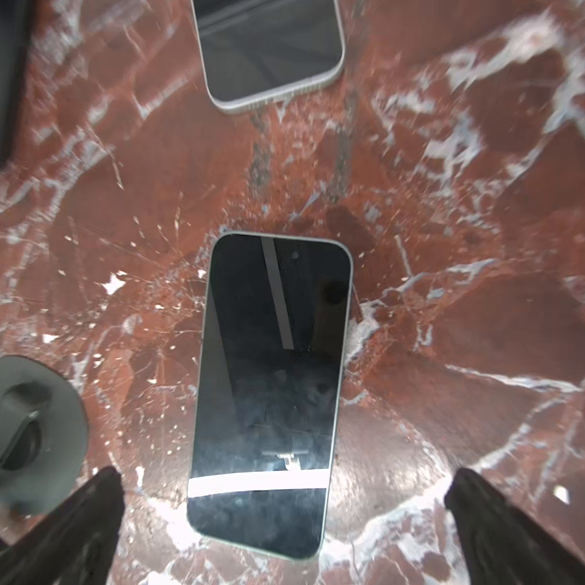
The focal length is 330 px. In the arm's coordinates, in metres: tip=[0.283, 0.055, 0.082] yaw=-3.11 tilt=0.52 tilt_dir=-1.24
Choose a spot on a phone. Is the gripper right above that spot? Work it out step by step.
Phone: pixel (270, 386)
Going straight down, the gripper lands at: (302, 407)
Error right in the picture ≈ -0.017 m
Error up in the picture ≈ 0.010 m
Picture right, in the arm's axes = (cos(yaw), sin(yaw)) = (cos(-3.11), sin(-3.11)) = (-1.000, -0.032)
Picture up, in the arm's axes = (-sin(yaw), cos(yaw)) = (0.032, -1.000)
Move = error right * picture right + error up * picture up = -0.017 * (-1.000, -0.032) + 0.010 * (0.032, -1.000) = (0.017, -0.009) m
Target = tip + move = (0.283, 0.055) + (0.017, -0.009) = (0.300, 0.046) m
Distance to move = sqrt(0.017^2 + (-0.009)^2) = 0.019 m
Lined up (within 0.02 m)? 0.019 < 0.02, so yes
